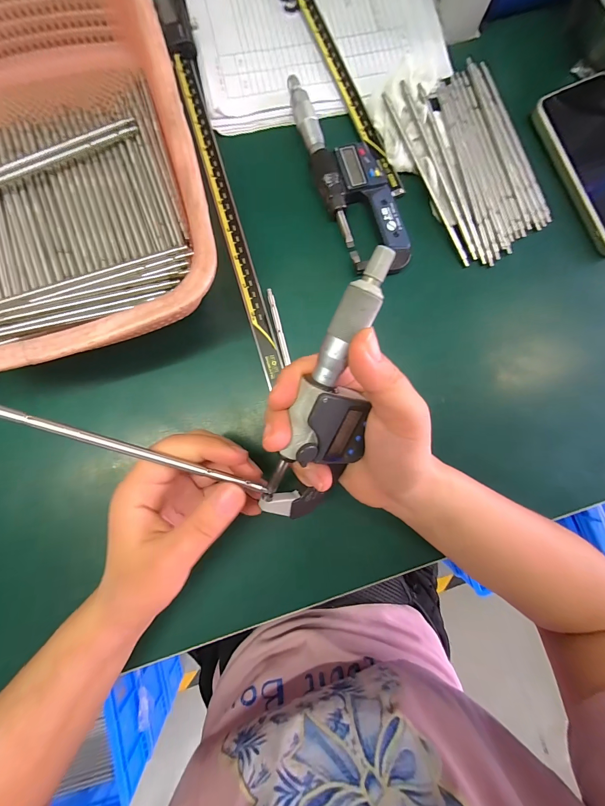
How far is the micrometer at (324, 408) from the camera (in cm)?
16.6
